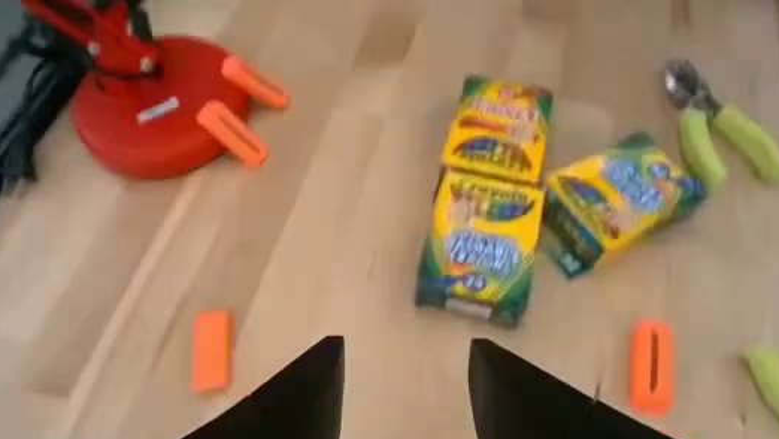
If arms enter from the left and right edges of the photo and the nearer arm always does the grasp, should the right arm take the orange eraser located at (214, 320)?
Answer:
No.
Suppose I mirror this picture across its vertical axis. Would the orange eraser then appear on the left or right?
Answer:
Right.
